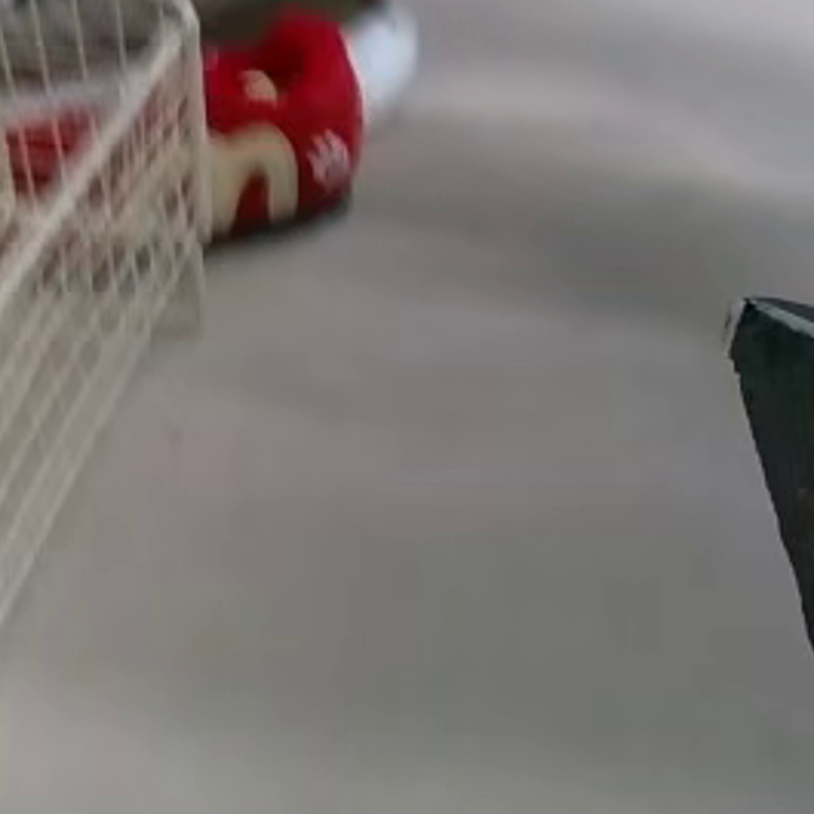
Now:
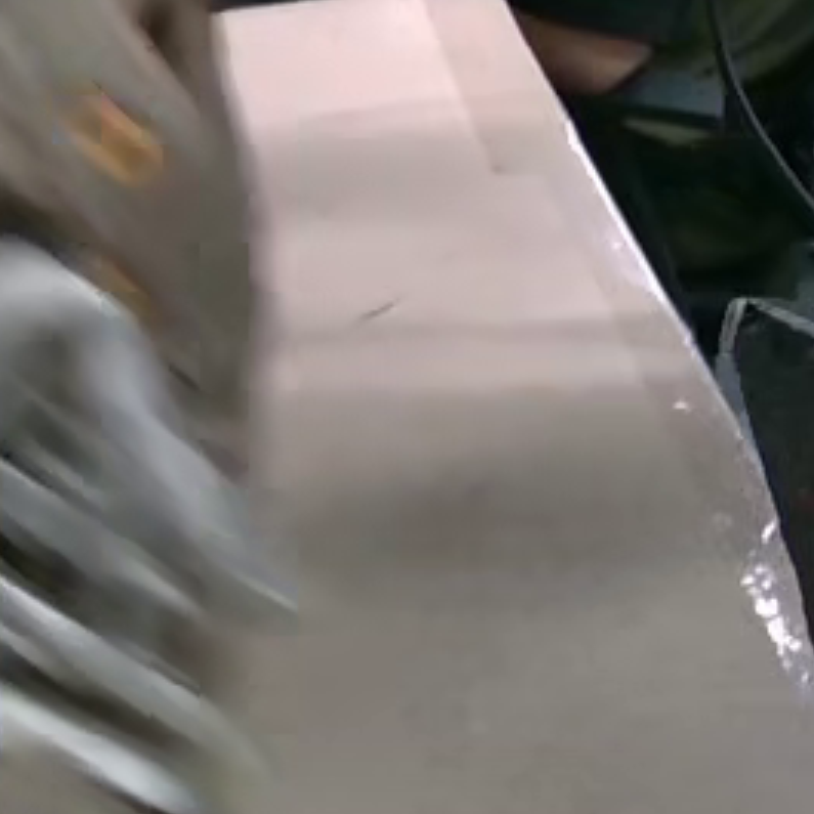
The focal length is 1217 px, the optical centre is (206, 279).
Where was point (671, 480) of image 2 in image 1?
out of view
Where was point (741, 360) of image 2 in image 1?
on the gripper
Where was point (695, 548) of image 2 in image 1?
out of view
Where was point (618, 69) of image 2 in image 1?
out of view
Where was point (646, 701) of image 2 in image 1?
out of view
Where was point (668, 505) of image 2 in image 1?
out of view
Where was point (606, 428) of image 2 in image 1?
out of view
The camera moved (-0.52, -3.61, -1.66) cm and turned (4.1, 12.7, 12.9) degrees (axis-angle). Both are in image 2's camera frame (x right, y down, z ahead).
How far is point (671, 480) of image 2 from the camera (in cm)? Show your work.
Same point in image 1: out of view, so can't triangulate
Depth by eye ≈ 37.5 cm
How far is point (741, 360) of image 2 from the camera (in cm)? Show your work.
Same point in image 1: it moves with the camera, so can't triangulate
Depth by eye ≈ 10.1 cm
